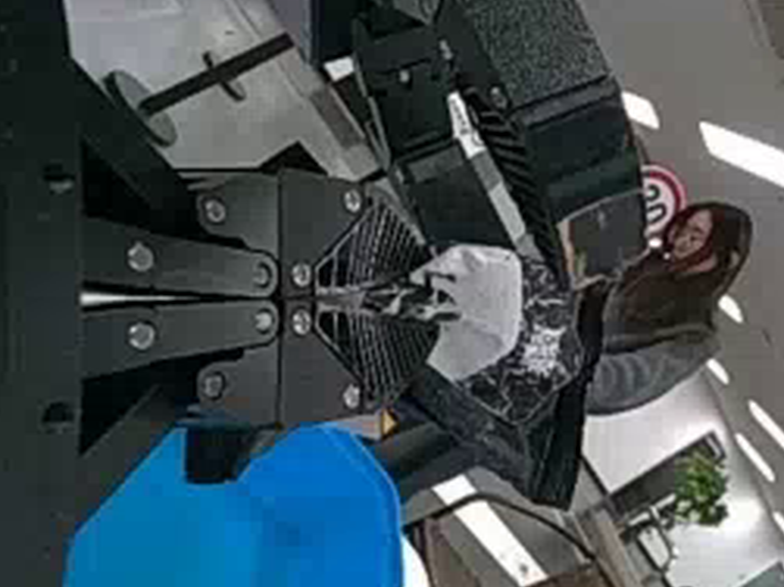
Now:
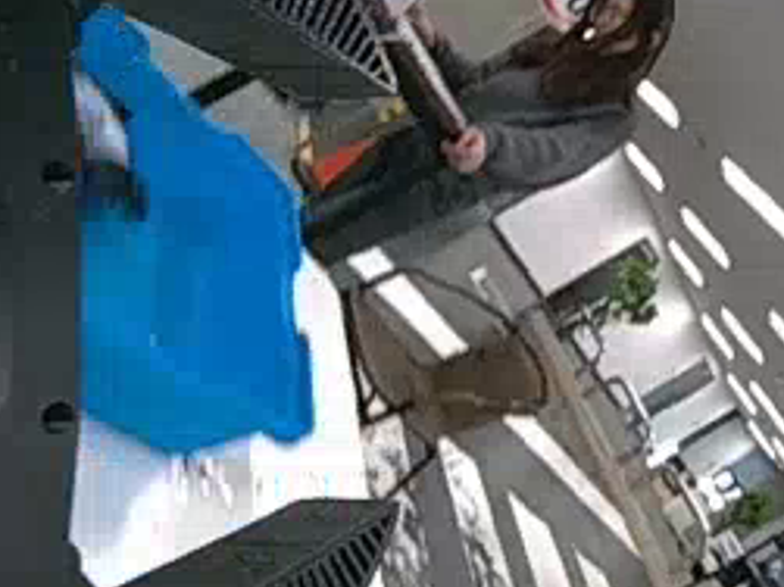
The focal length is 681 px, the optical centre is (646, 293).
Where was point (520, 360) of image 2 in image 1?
out of view
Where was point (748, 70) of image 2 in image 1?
out of view
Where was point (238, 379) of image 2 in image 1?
out of view
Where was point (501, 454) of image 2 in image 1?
out of view
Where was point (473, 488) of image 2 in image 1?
out of view
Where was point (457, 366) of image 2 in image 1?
out of view
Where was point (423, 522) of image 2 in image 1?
out of view
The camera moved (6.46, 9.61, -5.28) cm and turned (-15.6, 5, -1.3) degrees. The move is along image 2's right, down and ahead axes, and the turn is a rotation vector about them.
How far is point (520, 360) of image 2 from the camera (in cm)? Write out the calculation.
In image 1: out of view, so can't triangulate
Depth ≈ 215.4 cm
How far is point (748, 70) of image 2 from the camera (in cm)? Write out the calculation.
In image 1: out of view, so can't triangulate
Depth ≈ 457.2 cm
